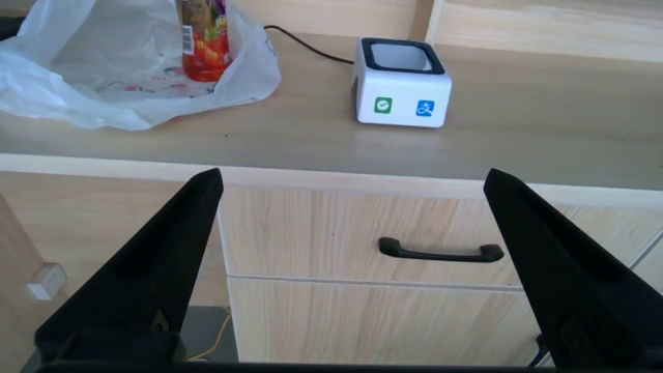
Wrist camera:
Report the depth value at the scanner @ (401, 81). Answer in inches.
14.0
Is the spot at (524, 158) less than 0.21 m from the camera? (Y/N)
N
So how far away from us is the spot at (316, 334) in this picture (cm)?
46.7
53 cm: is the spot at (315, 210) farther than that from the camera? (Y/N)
N
